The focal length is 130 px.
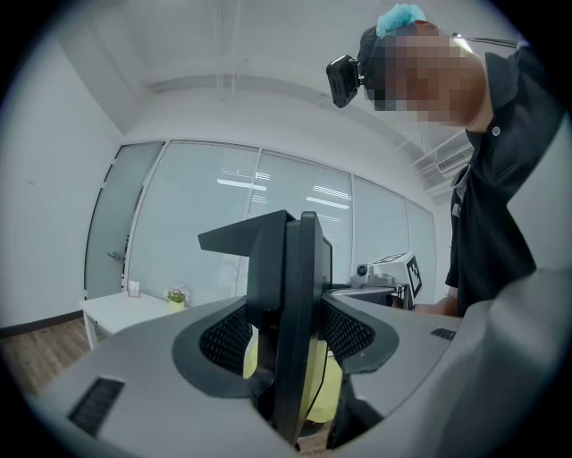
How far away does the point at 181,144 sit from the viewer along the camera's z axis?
1.13m

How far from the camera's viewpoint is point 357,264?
4.233 feet

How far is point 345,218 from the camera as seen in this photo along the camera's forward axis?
1.36 meters

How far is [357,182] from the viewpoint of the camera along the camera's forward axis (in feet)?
4.89

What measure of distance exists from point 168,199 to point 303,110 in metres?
2.04

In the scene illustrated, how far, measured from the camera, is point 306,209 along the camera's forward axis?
1.28 m

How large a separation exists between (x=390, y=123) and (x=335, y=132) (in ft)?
3.85

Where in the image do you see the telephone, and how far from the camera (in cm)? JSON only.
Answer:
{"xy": [295, 296], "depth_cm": 9.0}

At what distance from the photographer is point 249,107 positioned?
4.505ft

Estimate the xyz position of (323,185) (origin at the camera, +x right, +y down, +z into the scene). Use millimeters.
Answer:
(395, -478, 1377)

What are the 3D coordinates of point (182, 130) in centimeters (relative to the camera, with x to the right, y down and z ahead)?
(-121.9, -118.3, 114.0)

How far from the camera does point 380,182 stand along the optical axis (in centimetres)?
158.3

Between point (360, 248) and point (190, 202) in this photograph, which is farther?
point (360, 248)

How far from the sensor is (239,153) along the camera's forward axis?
1256mm

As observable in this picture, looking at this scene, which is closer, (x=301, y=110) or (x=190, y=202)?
(x=190, y=202)

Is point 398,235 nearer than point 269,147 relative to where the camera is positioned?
No

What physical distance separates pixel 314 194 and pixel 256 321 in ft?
4.44

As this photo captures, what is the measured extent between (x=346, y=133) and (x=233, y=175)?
1700mm
